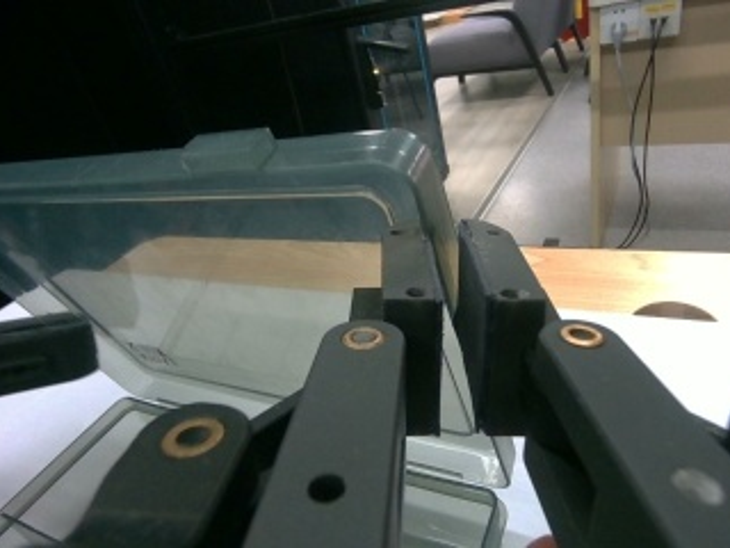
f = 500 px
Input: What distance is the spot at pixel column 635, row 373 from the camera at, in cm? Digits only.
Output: 6.2
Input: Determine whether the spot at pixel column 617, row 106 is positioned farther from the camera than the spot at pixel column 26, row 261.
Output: yes
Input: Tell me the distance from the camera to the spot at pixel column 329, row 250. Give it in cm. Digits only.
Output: 13.9
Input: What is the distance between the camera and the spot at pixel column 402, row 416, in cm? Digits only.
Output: 6.5
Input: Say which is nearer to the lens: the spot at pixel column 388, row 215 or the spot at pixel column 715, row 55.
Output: spot at pixel column 388, row 215
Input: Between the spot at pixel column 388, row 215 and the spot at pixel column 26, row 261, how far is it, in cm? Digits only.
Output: 16.6
